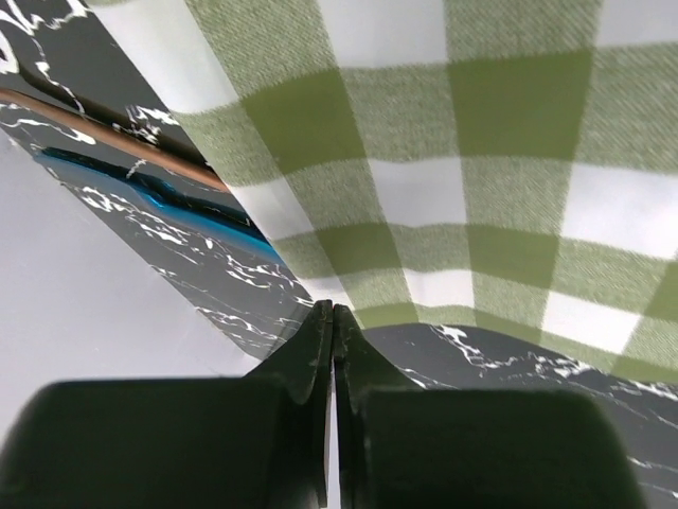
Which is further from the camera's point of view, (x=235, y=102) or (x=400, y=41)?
(x=235, y=102)

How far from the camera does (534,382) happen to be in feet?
0.617

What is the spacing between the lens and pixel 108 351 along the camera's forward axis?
1.153ft

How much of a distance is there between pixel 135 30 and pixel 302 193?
0.190ft

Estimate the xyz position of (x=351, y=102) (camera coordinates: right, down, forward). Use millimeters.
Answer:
(2, -36, 95)

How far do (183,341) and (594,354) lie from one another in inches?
14.81

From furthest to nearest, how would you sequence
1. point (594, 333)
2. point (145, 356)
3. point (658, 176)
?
point (145, 356) → point (594, 333) → point (658, 176)

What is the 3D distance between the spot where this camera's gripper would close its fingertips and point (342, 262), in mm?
18

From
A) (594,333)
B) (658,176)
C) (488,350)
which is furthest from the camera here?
(488,350)

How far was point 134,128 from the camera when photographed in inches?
6.84

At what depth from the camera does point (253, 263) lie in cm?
23.7

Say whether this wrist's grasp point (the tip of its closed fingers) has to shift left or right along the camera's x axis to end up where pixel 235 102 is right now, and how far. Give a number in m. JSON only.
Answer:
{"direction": "left", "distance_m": 0.024}

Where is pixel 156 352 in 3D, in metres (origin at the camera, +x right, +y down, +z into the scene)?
(-0.177, 0.090, 0.394)

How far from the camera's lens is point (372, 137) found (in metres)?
0.101

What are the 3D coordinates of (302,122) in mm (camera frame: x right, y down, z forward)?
(-10, -34, 103)

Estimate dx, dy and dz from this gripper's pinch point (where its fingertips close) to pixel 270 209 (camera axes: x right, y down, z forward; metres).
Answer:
(-0.021, -0.035, -0.014)

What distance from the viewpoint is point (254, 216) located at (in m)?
0.141

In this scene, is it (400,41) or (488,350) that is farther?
(488,350)

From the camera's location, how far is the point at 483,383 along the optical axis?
0.721ft

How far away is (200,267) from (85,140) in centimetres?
11.3

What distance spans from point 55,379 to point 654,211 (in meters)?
0.384

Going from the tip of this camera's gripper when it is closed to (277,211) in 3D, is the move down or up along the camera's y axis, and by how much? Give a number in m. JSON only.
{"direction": "up", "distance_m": 0.035}

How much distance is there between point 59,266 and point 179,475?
338 mm

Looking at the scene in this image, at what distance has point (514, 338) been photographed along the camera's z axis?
165 mm

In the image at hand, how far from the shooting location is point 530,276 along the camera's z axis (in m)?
0.123

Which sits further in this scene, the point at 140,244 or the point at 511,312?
the point at 140,244

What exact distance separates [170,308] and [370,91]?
361 millimetres
